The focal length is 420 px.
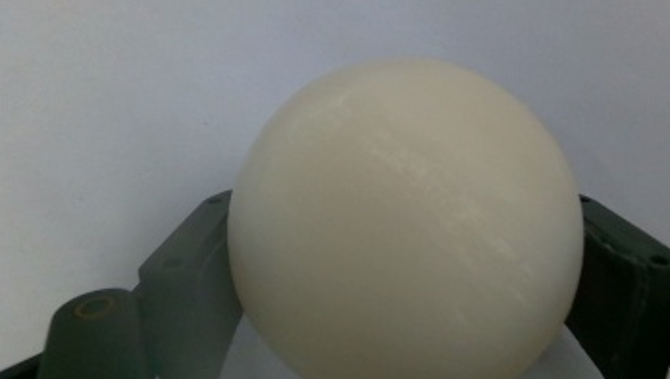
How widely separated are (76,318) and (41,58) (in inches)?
3.64

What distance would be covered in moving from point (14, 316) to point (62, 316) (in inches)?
2.62

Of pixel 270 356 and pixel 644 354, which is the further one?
pixel 270 356

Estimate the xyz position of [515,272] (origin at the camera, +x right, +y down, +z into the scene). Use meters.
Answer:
(0.028, 0.013, 0.063)

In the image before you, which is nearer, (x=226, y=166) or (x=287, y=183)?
(x=287, y=183)

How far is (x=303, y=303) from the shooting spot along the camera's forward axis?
6.7cm

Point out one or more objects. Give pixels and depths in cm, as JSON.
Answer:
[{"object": "cream ball", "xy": [407, 233], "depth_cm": 6.3}]

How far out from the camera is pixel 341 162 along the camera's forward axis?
65 mm

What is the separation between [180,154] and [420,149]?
76 millimetres

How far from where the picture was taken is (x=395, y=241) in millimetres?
63

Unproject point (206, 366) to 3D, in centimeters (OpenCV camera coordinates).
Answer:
(-2.2, 3.0, 7.2)

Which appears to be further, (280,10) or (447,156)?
(280,10)

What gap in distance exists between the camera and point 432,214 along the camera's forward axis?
0.206ft

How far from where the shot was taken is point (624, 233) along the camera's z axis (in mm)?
72

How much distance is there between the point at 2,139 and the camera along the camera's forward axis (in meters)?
0.119

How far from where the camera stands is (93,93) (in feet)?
0.392

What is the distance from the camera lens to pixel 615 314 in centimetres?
6.9

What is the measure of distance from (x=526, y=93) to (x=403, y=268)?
74 millimetres
